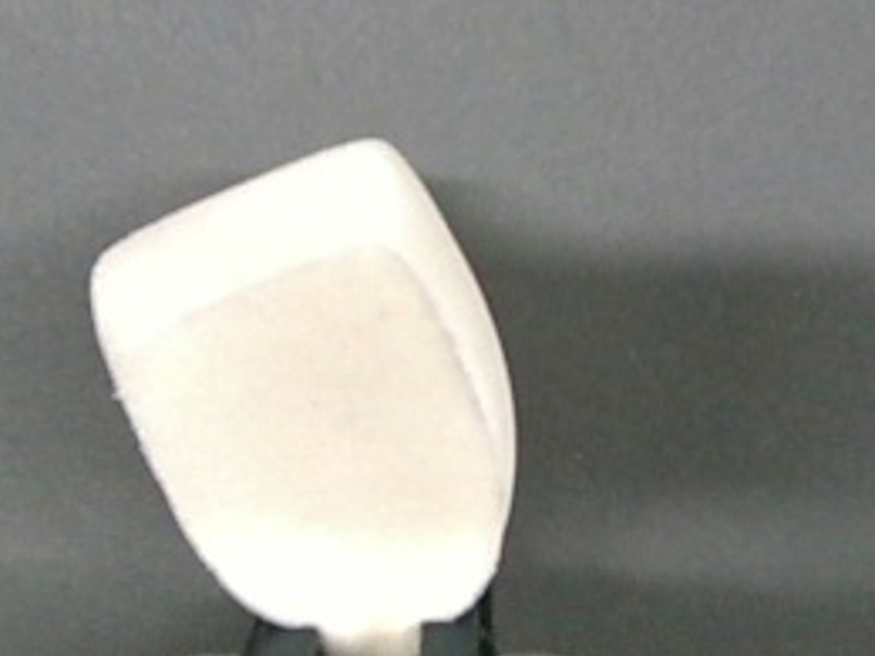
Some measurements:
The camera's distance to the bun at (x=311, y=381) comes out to 5.4 inches.
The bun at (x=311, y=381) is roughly 1.5 inches across.
